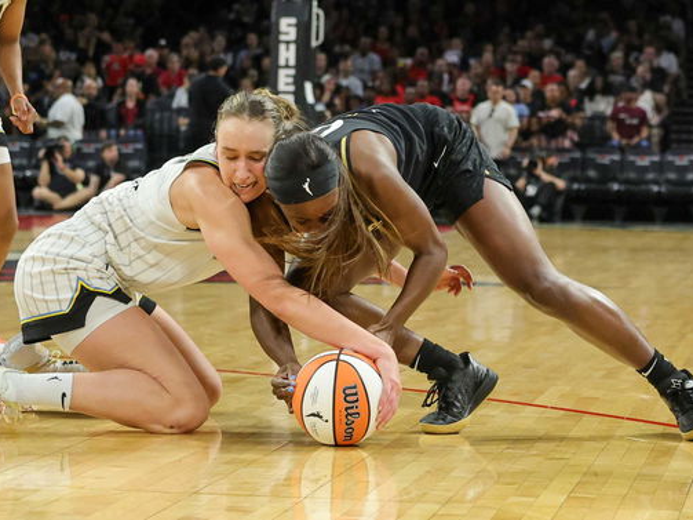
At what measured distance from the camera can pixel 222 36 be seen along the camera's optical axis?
784 inches

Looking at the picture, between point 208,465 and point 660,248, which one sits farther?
point 660,248

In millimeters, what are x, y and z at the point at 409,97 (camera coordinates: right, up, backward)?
(799, 2050, -16566)

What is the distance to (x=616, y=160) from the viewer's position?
1549 centimetres

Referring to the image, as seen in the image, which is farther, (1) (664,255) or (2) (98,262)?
(1) (664,255)

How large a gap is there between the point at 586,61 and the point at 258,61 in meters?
4.75

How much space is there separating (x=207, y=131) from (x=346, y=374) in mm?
9468

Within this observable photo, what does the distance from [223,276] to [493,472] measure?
591 cm

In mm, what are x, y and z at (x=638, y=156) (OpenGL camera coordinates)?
(3432, 1215, -15492)

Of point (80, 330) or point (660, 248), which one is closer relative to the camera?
point (80, 330)

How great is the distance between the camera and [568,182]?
1567 cm

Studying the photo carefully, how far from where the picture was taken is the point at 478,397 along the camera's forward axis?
4486mm

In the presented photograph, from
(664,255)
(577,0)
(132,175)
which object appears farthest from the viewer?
(577,0)

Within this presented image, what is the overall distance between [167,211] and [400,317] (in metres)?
0.82

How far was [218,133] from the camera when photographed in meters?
3.98

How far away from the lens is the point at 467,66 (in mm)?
18631

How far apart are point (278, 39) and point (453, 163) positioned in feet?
26.4

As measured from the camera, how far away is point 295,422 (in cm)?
444

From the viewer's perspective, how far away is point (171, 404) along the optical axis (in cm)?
418

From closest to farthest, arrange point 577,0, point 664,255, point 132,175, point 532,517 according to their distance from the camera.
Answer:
point 532,517, point 664,255, point 132,175, point 577,0

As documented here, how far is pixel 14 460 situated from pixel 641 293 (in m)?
5.64

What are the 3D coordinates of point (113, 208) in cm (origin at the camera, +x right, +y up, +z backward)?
(-78, 17, -438)

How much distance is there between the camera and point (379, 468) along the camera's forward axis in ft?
12.3
